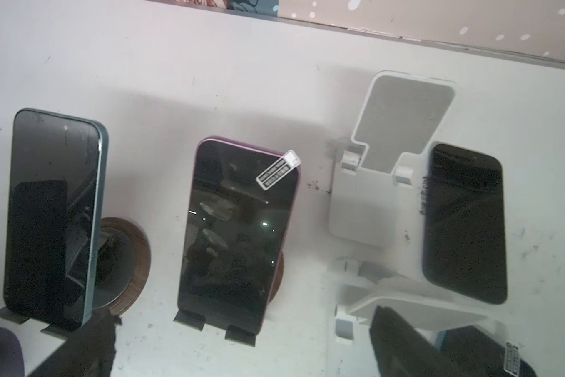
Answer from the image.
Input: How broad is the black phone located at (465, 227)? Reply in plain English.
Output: For the black phone located at (465, 227), the width is 7.7 cm.
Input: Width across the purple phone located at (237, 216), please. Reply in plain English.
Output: The physical width of the purple phone located at (237, 216) comes out to 6.9 cm.
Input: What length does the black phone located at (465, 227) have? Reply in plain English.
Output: The length of the black phone located at (465, 227) is about 14.6 cm.
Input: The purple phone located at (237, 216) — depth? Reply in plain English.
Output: The depth of the purple phone located at (237, 216) is 19.4 cm.
